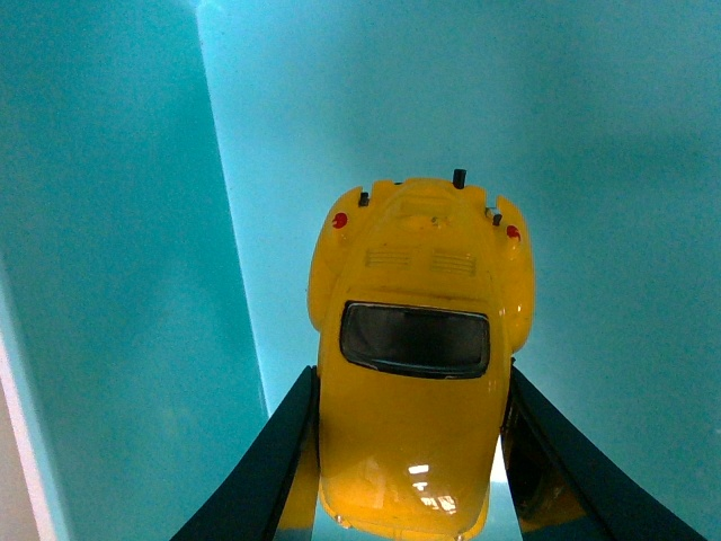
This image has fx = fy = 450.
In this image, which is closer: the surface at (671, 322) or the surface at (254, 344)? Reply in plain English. Of the surface at (254, 344) and the surface at (671, 322), the one nearer the lens is the surface at (671, 322).
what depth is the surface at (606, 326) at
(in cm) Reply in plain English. In this image, the depth of the surface at (606, 326) is roughly 17.3 centimetres.
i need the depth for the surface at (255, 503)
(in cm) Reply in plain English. The surface at (255, 503) appears at a camera distance of 6.3 centimetres.
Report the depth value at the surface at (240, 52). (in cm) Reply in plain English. In this image, the depth of the surface at (240, 52) is roughly 18.6 centimetres.
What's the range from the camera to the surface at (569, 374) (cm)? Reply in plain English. Along the camera's viewing axis, the surface at (569, 374) is 18.0 centimetres out.
